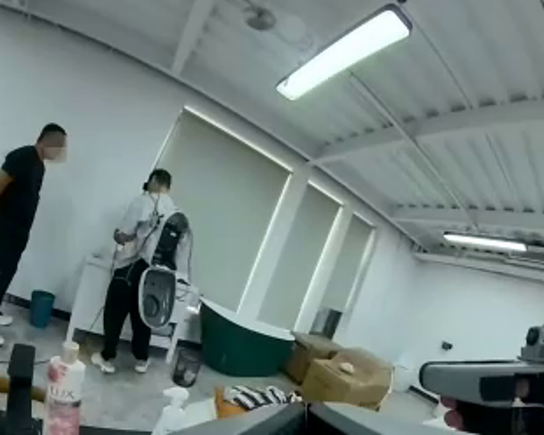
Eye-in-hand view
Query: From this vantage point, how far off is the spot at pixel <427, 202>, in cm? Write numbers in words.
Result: three hundred forty-one centimetres
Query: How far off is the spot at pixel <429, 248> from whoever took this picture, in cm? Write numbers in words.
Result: four hundred forty-six centimetres
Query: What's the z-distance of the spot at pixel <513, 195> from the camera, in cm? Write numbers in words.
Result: two hundred seventeen centimetres
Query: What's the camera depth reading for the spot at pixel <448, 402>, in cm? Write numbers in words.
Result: fifteen centimetres
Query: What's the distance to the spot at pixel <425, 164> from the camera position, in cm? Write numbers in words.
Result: two hundred sixty-three centimetres
